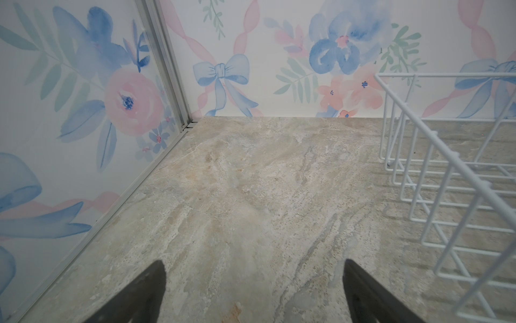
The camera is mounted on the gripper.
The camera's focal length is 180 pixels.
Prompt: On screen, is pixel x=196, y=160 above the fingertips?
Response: Yes.

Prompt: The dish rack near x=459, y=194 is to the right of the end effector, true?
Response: Yes.

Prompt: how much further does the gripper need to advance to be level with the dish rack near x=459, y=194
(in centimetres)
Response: 12.7 cm.

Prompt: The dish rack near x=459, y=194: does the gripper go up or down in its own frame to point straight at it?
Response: Down.

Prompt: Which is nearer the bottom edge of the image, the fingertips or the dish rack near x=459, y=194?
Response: The fingertips.

